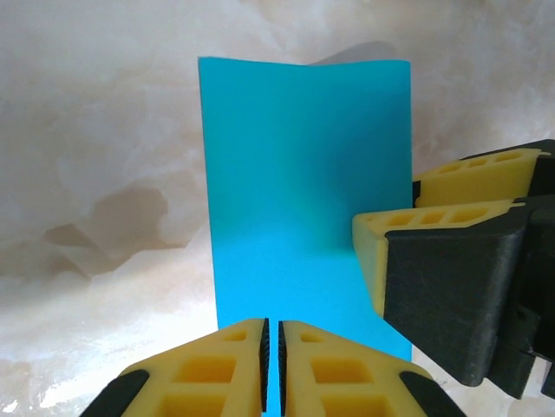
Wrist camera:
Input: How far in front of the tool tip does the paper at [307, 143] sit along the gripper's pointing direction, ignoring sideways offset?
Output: About 7.6 centimeters
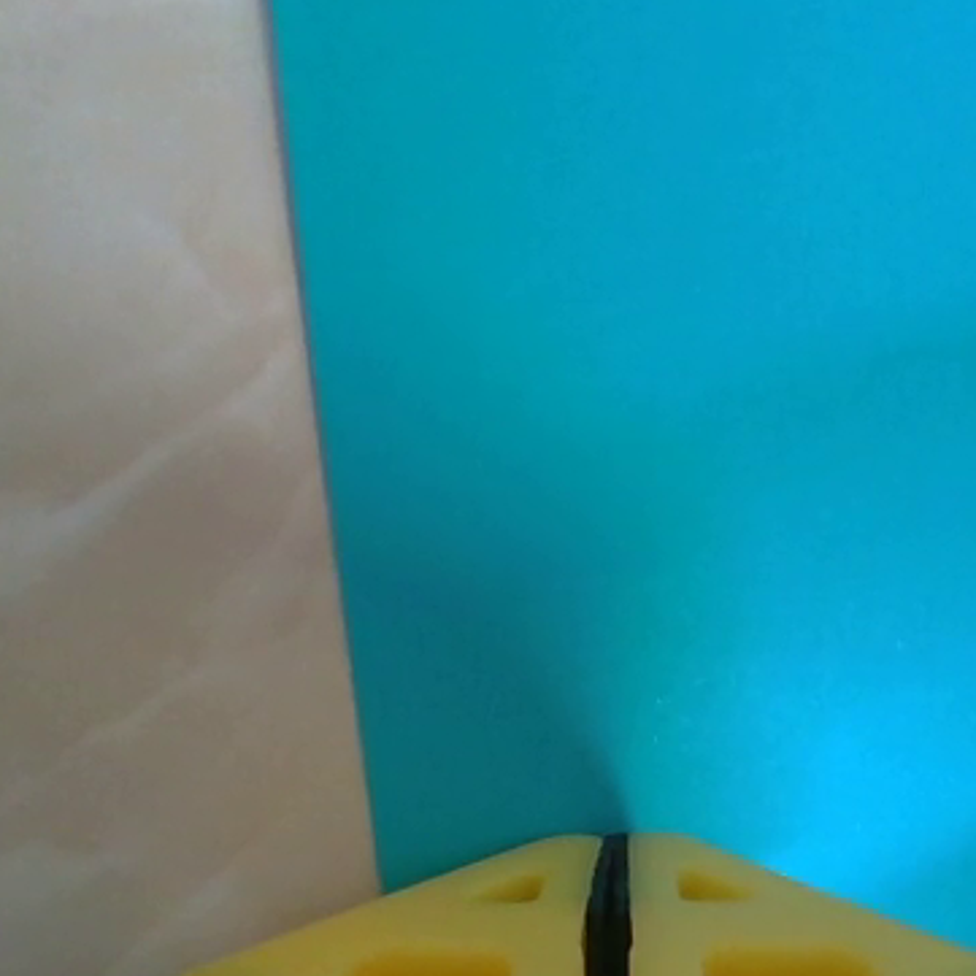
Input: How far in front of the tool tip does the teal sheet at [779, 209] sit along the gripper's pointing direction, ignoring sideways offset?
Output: About 2.2 centimeters
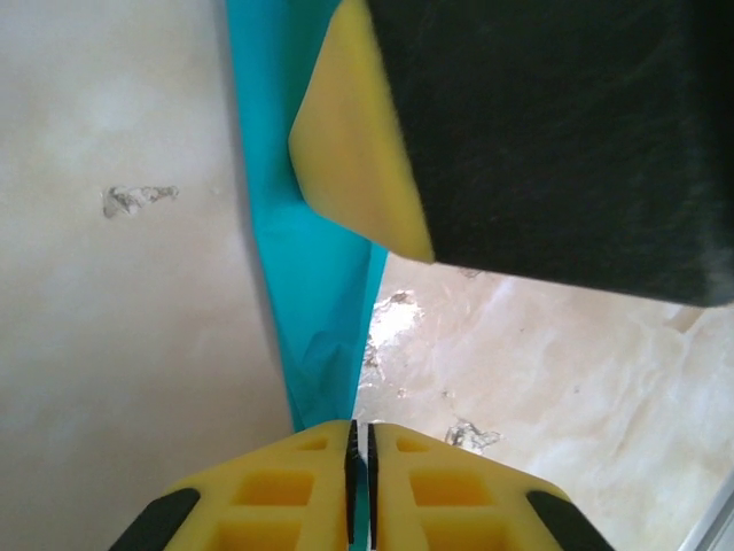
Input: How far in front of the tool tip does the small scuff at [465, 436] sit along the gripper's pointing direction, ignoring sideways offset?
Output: About 1.8 centimeters
